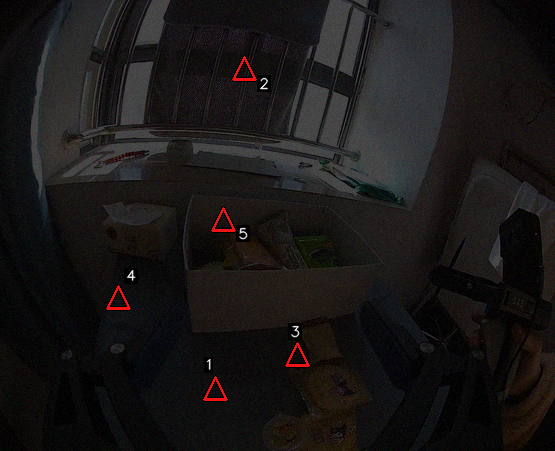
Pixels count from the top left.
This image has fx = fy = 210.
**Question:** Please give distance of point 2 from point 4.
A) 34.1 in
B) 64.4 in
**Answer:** A)

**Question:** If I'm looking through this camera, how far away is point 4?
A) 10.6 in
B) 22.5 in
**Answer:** A)

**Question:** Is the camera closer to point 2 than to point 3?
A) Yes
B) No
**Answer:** B)

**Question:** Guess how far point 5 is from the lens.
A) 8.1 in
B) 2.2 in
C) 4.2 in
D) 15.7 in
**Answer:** D)

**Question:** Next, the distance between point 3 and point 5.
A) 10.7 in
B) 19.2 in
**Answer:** A)

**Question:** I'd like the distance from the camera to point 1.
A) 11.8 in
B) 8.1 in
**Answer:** B)

